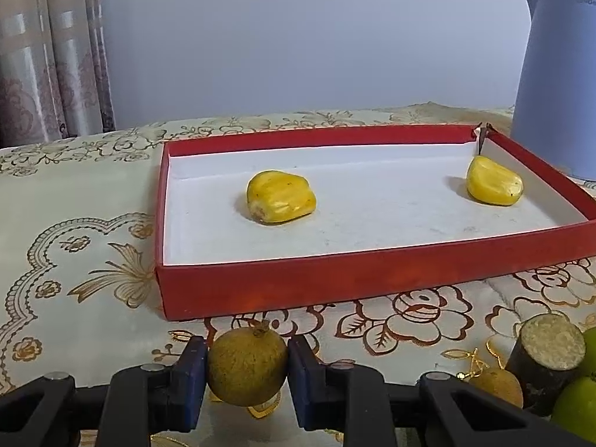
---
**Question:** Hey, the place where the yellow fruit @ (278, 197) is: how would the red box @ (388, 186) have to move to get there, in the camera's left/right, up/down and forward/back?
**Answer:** Left: 9.4 centimeters / down: 1.5 centimeters / back: 5.4 centimeters.

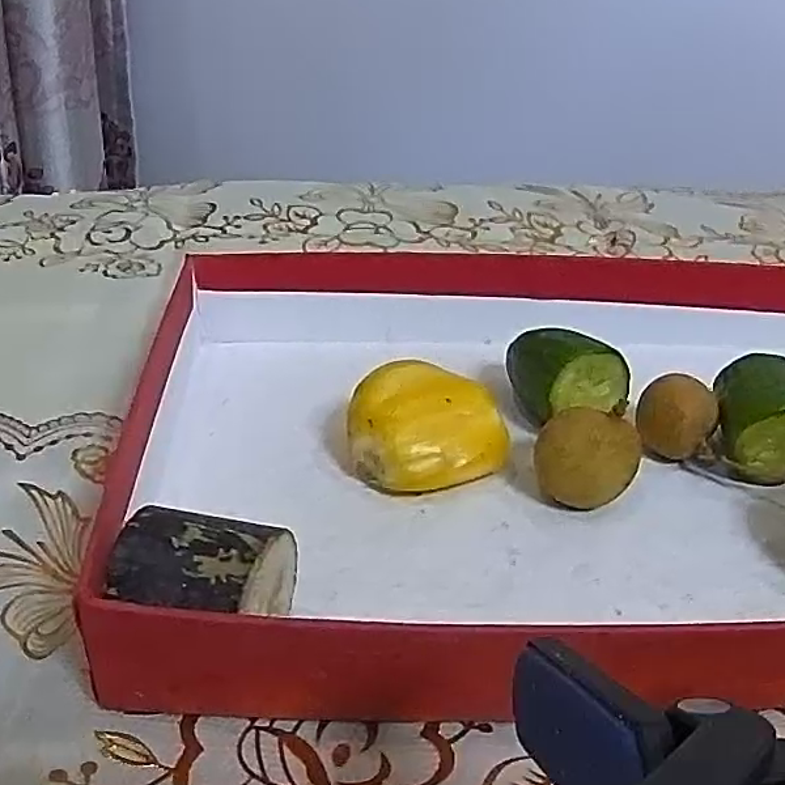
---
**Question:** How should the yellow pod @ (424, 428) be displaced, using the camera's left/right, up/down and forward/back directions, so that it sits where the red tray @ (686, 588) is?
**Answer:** Right: 6.7 centimeters / down: 4.2 centimeters / back: 3.1 centimeters.

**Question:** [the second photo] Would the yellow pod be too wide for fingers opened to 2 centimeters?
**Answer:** Yep.

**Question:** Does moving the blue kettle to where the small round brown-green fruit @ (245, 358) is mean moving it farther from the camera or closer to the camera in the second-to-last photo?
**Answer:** Closer.

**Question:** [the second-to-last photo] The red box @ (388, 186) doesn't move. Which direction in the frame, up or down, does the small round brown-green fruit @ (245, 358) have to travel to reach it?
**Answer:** Up.

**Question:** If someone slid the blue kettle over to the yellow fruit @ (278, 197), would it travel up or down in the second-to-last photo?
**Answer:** Down.

